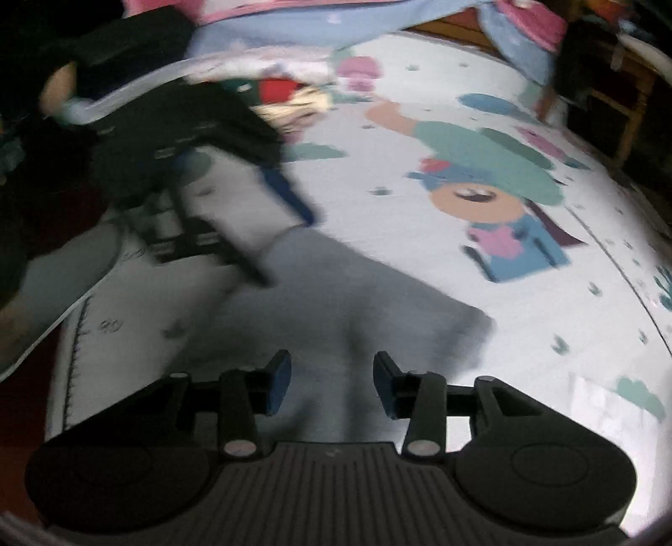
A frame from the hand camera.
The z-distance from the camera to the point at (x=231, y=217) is 34.9 cm.
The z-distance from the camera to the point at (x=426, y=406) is 7.0 cm.
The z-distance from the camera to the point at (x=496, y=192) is 45.5 cm.
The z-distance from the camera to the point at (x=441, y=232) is 37.8 cm.
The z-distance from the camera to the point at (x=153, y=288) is 27.3 cm.
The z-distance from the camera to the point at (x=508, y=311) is 30.4 cm.
